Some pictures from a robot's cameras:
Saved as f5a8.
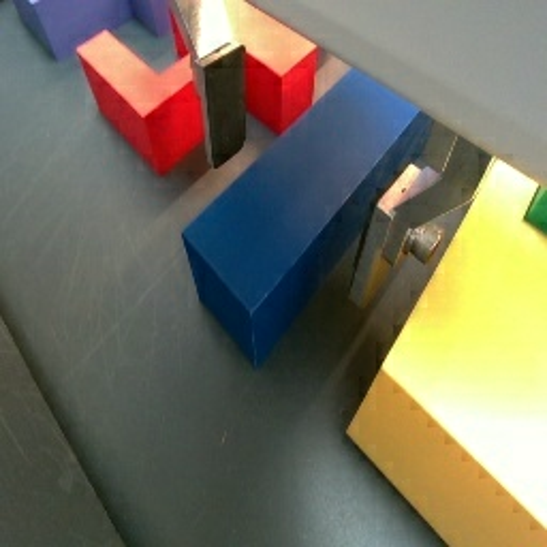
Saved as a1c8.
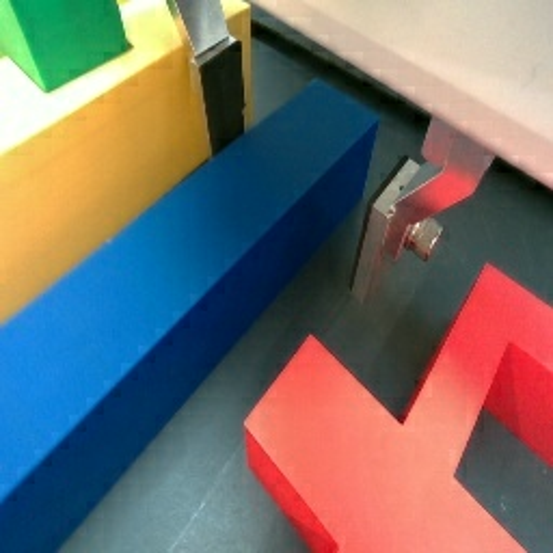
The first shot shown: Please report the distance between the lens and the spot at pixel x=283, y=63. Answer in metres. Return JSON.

{"estimate_m": 0.176}

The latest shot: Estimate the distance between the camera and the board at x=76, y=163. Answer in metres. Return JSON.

{"estimate_m": 0.131}

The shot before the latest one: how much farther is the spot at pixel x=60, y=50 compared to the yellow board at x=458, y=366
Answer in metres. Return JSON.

{"estimate_m": 0.149}

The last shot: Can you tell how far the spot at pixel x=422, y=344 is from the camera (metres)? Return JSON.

{"estimate_m": 0.140}

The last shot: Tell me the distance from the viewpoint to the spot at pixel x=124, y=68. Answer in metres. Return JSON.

{"estimate_m": 0.136}

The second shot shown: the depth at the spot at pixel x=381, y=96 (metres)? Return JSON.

{"estimate_m": 0.230}

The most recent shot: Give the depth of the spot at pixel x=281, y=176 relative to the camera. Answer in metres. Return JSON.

{"estimate_m": 0.132}

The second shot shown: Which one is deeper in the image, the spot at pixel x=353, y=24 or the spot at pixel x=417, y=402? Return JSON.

{"estimate": "spot at pixel x=417, y=402"}

